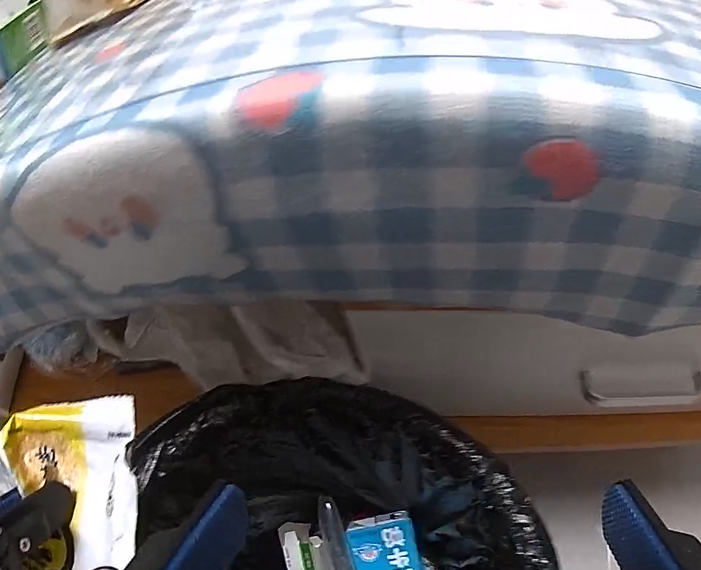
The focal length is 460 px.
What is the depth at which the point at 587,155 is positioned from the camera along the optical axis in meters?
0.107

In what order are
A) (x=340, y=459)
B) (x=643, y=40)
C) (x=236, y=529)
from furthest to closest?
(x=340, y=459) → (x=643, y=40) → (x=236, y=529)

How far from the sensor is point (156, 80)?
0.147m

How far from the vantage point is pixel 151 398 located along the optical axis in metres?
0.416

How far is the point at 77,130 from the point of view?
0.138m

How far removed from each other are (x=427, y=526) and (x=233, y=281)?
308 mm

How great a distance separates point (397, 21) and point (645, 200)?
102 millimetres

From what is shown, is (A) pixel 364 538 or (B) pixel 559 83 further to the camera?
(A) pixel 364 538

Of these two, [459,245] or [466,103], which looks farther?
[459,245]

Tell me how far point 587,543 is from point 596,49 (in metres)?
0.498

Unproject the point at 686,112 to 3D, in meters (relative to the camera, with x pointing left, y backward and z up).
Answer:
(-0.090, -0.096, 0.054)

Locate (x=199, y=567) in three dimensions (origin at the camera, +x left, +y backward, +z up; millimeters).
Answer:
(35, -81, -58)

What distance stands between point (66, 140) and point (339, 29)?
0.338 feet

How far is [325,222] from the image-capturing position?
0.464 ft

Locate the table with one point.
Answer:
(455, 125)

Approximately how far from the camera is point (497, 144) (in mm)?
111

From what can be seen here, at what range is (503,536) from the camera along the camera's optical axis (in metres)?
0.215

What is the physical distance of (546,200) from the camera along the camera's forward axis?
0.399ft
